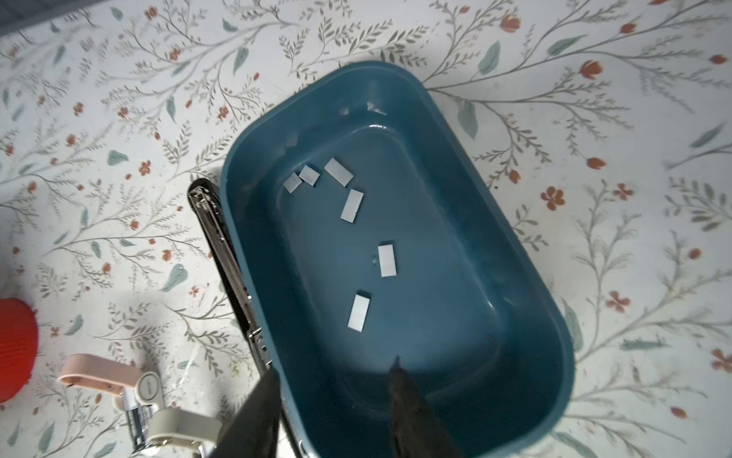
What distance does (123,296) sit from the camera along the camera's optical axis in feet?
0.896

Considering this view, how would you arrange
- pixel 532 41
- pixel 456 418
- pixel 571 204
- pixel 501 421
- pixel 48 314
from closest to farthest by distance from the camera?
pixel 501 421, pixel 456 418, pixel 571 204, pixel 532 41, pixel 48 314

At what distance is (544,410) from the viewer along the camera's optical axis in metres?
0.162

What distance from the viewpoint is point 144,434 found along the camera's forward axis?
23.3 centimetres

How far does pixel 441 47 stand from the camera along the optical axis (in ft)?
0.880

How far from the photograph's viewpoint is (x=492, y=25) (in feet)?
0.868

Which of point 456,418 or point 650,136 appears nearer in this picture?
point 456,418

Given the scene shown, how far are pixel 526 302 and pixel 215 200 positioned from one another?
25.3 cm

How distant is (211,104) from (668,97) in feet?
1.320

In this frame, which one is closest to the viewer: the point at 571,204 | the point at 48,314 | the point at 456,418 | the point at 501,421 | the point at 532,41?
the point at 501,421

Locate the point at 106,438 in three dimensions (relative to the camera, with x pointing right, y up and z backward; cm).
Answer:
(-25.4, -19.2, -25.4)

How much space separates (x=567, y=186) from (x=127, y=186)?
0.427m

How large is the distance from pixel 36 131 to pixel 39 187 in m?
0.078

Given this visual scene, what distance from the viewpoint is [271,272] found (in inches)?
8.52

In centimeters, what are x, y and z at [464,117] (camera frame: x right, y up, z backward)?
(8.4, 9.1, -25.6)

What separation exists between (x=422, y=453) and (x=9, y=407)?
0.471m

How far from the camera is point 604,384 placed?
215 millimetres

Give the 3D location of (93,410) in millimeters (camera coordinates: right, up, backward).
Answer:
(-273, -171, -259)

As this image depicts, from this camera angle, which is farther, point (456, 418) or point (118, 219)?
point (118, 219)

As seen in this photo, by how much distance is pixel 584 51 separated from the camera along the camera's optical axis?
0.251m

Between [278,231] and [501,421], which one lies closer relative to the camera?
[501,421]

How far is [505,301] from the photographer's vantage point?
0.212 metres

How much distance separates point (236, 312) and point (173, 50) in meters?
0.303
